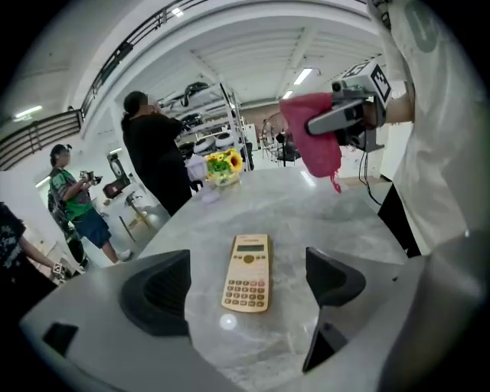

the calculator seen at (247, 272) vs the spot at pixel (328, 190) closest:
The calculator seen at (247, 272).
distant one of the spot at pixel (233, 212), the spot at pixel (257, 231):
The spot at pixel (233, 212).
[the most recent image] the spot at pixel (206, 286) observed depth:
7.0 inches.
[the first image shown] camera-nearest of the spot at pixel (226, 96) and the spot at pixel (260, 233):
The spot at pixel (260, 233).
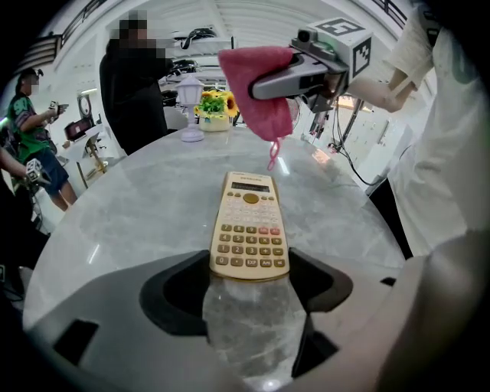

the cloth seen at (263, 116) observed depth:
5.7 inches.
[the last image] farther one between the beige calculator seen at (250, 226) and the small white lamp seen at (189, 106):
The small white lamp.
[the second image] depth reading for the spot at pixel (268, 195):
6.2 inches.
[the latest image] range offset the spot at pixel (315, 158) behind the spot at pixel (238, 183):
7.8 inches.
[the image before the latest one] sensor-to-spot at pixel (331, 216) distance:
10.2 inches.
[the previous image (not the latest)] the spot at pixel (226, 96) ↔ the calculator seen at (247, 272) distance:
63.6 inches.
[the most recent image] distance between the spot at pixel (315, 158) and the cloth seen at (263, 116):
12.2 inches.
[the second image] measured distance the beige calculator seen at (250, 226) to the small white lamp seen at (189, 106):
14.2 inches.
